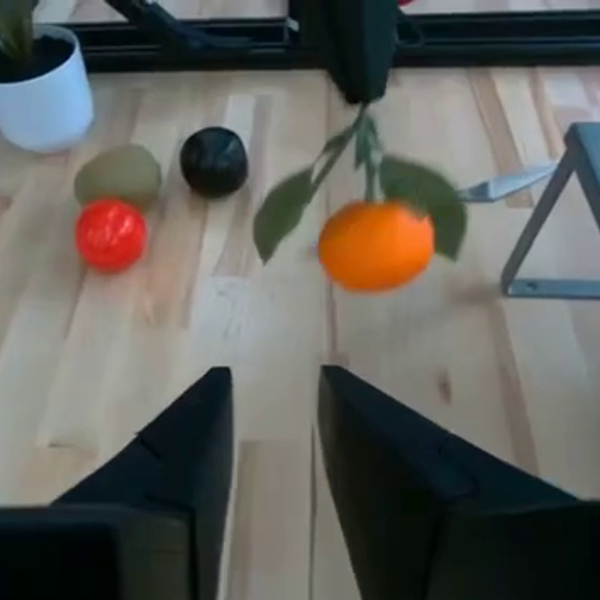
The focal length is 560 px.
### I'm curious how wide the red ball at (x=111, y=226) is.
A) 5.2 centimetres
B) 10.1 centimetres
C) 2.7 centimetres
A)

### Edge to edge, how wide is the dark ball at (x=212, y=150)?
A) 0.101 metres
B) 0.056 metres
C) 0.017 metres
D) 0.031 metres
B)

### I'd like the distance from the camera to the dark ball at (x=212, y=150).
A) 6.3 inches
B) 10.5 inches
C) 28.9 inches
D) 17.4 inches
D)

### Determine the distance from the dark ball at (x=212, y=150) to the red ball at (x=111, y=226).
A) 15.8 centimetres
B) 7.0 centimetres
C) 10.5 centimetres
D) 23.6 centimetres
C)

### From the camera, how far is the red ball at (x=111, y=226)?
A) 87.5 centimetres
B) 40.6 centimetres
B)

